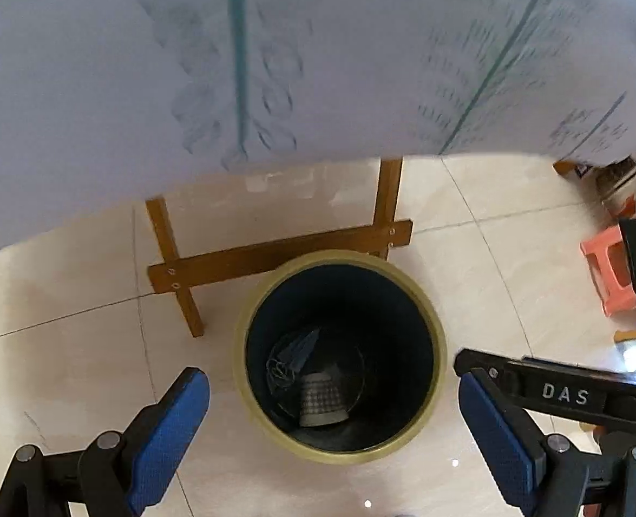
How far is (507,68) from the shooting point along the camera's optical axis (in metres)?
0.093

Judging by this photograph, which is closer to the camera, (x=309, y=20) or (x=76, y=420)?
(x=309, y=20)

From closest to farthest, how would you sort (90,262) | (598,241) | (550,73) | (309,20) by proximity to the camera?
(309,20) < (550,73) < (90,262) < (598,241)

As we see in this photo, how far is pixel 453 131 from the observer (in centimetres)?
12.7

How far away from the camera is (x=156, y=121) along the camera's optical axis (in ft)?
0.279

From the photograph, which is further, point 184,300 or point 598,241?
point 598,241

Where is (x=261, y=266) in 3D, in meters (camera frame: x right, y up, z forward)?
(-0.078, -0.010, 0.462)

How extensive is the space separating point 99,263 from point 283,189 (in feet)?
1.404

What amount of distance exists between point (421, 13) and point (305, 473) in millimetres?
595

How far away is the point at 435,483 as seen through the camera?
489 mm

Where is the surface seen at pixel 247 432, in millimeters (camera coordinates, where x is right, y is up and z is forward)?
(-121, -289, 499)

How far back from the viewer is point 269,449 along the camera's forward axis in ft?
1.611

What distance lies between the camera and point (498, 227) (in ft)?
2.454

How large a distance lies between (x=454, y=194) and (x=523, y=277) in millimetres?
267

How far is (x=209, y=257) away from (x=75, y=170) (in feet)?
1.190

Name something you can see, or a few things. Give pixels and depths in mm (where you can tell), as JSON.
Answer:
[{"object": "blue face mask", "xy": [296, 351], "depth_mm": 524}, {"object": "checked paper cup", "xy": [323, 397]}, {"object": "white printed cloth", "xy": [277, 51], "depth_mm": 75}]

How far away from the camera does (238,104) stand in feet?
0.297

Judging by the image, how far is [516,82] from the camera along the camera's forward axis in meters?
0.100
